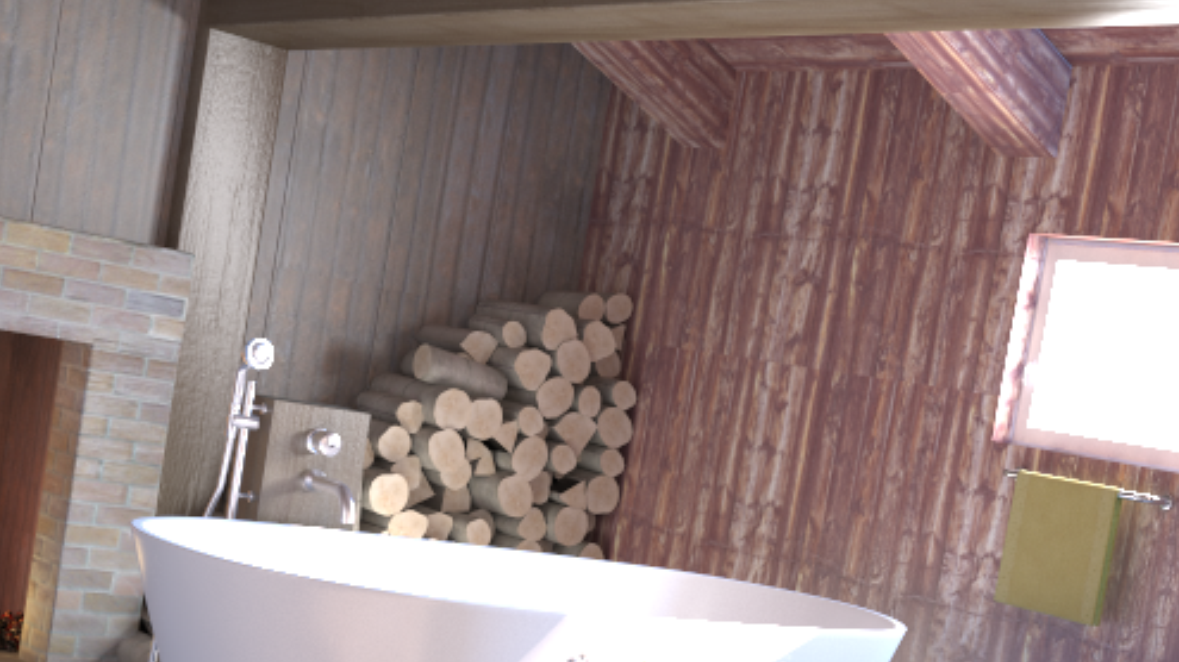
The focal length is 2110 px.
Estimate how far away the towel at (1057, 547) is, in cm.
555.6
